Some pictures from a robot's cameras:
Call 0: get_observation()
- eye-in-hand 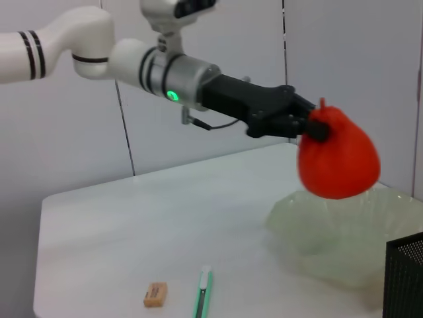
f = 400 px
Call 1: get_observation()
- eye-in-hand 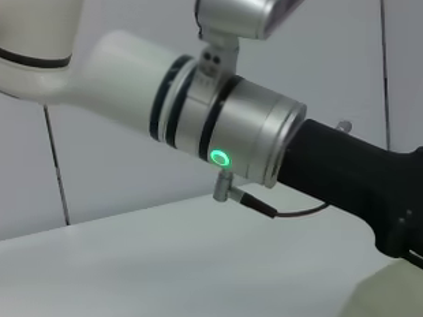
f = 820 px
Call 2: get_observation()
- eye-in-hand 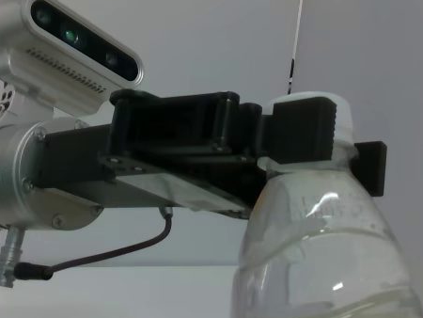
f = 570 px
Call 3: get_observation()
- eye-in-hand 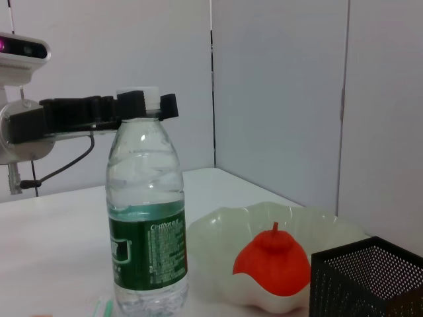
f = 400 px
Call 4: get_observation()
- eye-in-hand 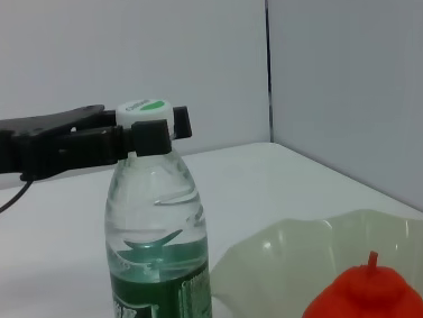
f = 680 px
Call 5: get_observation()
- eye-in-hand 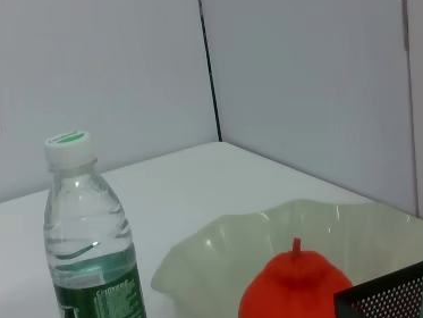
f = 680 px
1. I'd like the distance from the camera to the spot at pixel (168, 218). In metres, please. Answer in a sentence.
From where the picture was taken, the spot at pixel (168, 218) is about 0.758 meters away.
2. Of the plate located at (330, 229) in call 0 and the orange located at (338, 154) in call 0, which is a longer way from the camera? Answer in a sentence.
Out of the plate located at (330, 229) in call 0 and the orange located at (338, 154) in call 0, the one further from the camera is the plate.
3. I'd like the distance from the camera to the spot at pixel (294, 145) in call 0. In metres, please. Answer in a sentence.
Along the camera's viewing axis, the spot at pixel (294, 145) in call 0 is 1.003 meters out.
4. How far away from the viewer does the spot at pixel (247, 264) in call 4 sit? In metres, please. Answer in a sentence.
The distance from the camera to the spot at pixel (247, 264) in call 4 is 0.500 meters.
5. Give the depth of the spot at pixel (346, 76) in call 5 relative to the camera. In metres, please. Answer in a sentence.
The spot at pixel (346, 76) in call 5 sits 0.707 meters from the camera.
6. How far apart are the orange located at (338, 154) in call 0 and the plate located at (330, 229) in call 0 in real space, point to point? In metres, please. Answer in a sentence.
Going straight from the orange located at (338, 154) in call 0 to the plate located at (330, 229) in call 0 covers 0.206 meters.
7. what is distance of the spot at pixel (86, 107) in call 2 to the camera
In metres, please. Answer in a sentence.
The spot at pixel (86, 107) in call 2 is at a depth of 0.300 meters.
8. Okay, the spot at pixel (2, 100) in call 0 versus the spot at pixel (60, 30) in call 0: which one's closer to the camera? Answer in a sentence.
Comparing the spot at pixel (2, 100) in call 0 and the spot at pixel (60, 30) in call 0, the smaller distance from the camera belongs to the spot at pixel (60, 30) in call 0.
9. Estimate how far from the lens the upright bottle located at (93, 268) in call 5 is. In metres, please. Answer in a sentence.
From where the picture was taken, the upright bottle located at (93, 268) in call 5 is about 0.453 meters away.
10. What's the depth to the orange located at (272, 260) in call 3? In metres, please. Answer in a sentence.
The orange located at (272, 260) in call 3 appears at a camera distance of 0.417 meters.
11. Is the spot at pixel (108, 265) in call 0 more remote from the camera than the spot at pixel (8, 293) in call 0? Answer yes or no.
no
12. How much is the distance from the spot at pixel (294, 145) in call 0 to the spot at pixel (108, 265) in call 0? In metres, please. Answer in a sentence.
The spot at pixel (108, 265) in call 0 lies at a distance from the spot at pixel (294, 145) in call 0 of about 0.583 meters.
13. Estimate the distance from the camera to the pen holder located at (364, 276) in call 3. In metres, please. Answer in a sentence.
The estimated depth of the pen holder located at (364, 276) in call 3 from the camera is 0.347 meters.
